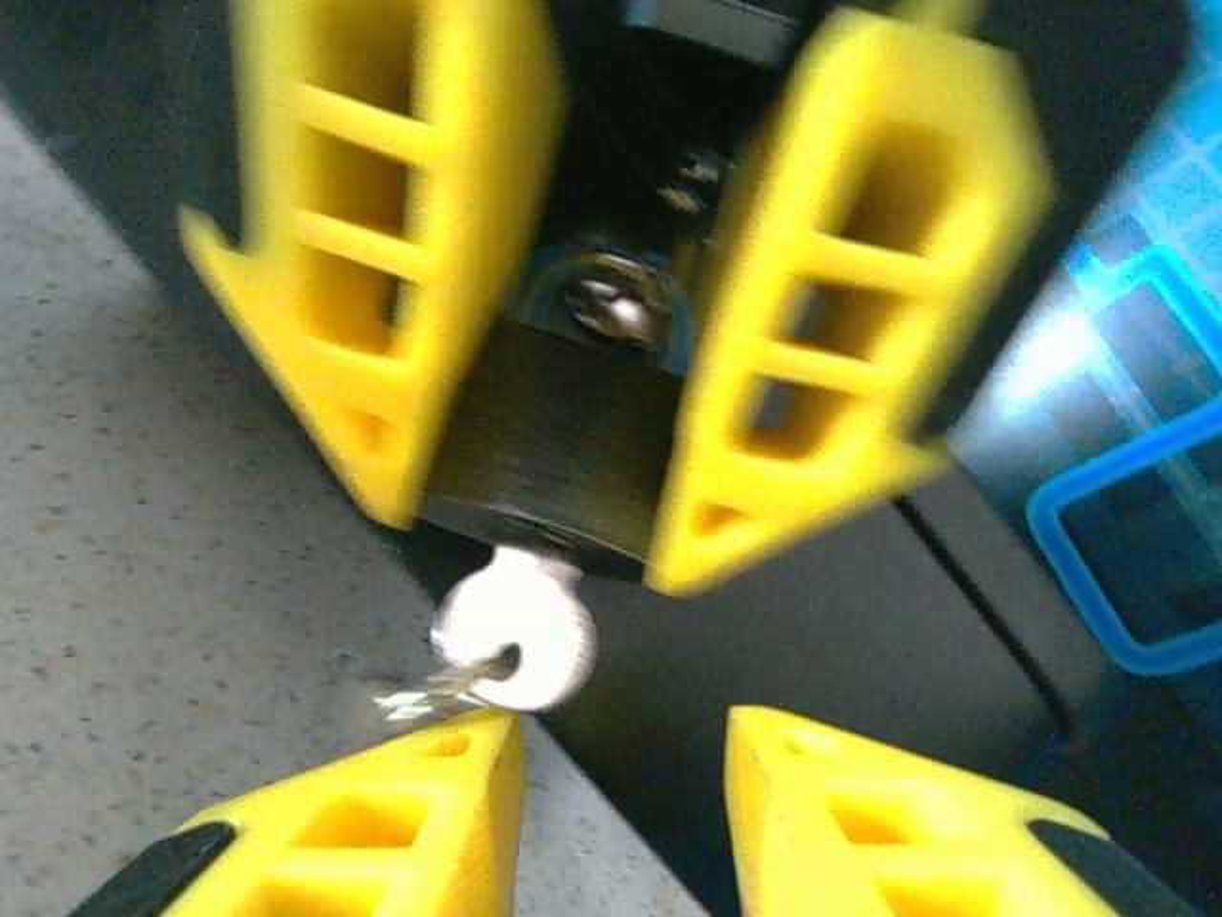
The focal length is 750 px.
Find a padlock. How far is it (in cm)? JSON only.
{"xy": [564, 446], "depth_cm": 8.6}
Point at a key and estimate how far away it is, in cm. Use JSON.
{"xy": [512, 640], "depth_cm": 8.9}
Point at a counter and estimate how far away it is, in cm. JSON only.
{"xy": [153, 574], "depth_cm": 20.9}
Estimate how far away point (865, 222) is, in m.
0.069
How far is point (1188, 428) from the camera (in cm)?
45.5
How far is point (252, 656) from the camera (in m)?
0.217
